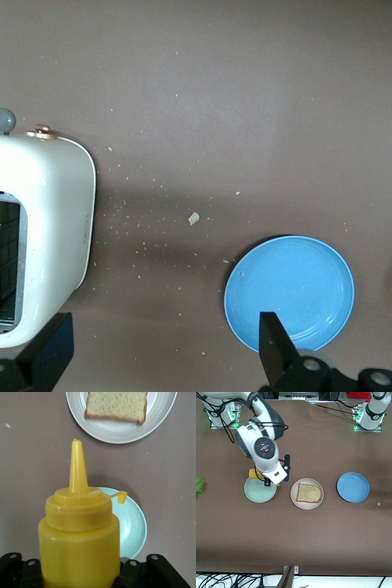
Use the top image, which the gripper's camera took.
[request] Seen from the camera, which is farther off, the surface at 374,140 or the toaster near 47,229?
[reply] The surface at 374,140
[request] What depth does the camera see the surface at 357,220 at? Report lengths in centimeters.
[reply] Around 49.0 cm
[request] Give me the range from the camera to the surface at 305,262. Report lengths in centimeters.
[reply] Around 48.9 cm
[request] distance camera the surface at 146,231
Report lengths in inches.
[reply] Around 18.7 in
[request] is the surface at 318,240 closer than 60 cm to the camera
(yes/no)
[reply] Yes
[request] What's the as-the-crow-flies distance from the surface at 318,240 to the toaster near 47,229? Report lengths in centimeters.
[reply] Around 36.1 cm
